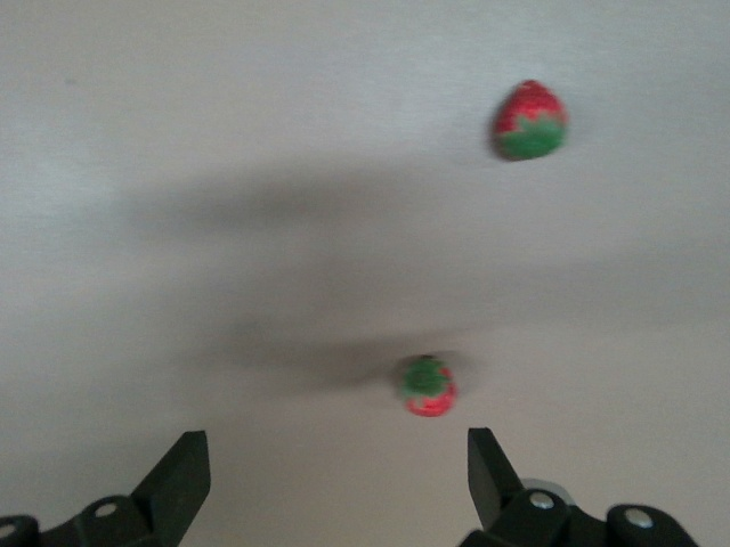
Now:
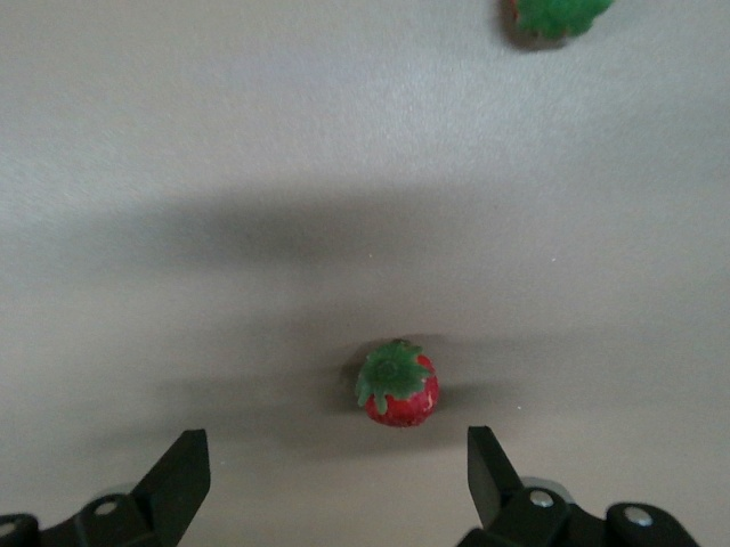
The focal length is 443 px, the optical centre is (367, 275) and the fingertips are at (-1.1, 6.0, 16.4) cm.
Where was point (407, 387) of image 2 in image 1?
[432, 390]
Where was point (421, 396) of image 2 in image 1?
[441, 396]
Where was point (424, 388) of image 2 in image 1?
[444, 391]
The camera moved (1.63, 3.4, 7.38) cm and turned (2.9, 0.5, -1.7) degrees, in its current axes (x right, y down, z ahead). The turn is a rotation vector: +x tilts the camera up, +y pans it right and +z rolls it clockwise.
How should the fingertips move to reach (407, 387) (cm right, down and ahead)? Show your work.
In image 1: (432, 390)
Lens distortion: small
With the camera's turn undone = (432, 390) rotated by (-2.9, -0.5, 1.7) degrees = (425, 416)
Shift in y = 416 - 387 = 29 px
Pixels from centre = 416 - 275 = 141 px
Depth = (focal length * move down - pixels from centre * move ahead) / shift = (443 * 3.4 - 141 * 7.38) / 29 = (1506.2 - 1040.58) / 29 = 465.62 / 29 = 16.1 cm
Right of the camera = (x - centre x) * depth / focal length = (407 - 367) * 16.1 / 443 = 1.5 cm
Down from the camera = (y - centre y) * depth / focal length = (387 - 275) * 16.1 / 443 = 4.1 cm
From the fingertips = (right, down, depth) - fingertips = (1.5, 4.1, 16.1) - (-1.1, 6.0, 16.4) = (2.6, -1.9, -0.3) cm
Between the fingers? no
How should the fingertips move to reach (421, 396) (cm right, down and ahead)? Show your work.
In image 1: (441, 396)
Lens distortion: small
With the camera's turn undone = (441, 396) rotated by (-2.9, -0.5, 1.7) degrees = (434, 422)
Shift in y = 422 - 396 = 26 px
Pixels from centre = 422 - 275 = 147 px
Depth = (focal length * move down - pixels from centre * move ahead) / shift = (443 * 3.4 - 147 * 7.38) / 26 = (1506.2 - 1084.86) / 26 = 421.34 / 26 = 16.2 cm
Right of the camera = (x - centre x) * depth / focal length = (421 - 367) * 16.2 / 443 = 2.0 cm
Down from the camera = (y - centre y) * depth / focal length = (396 - 275) * 16.2 / 443 = 4.4 cm
From the fingertips = (right, down, depth) - fingertips = (2.0, 4.4, 16.2) - (-1.1, 6.0, 16.4) = (3.1, -1.6, -0.2) cm
Between the fingers? maybe
